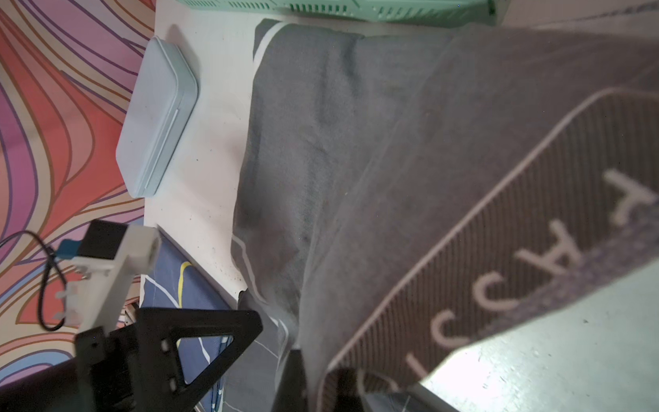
<question>Please report the distance between the lens and the point at x=35, y=93.</question>
<answer>33.5 cm</answer>
<question>Need the closer of the point at x=156, y=361 and the point at x=620, y=350 to the camera.</question>
<answer>The point at x=620, y=350</answer>
<question>Estimate, in the real 3D scene, the distance from the point at x=35, y=93 to the point at x=620, y=350.</question>
<answer>59.8 cm</answer>
<question>Judging from the image, how far is the point at x=602, y=390 from the point at x=156, y=361?</question>
<answer>25.3 cm</answer>
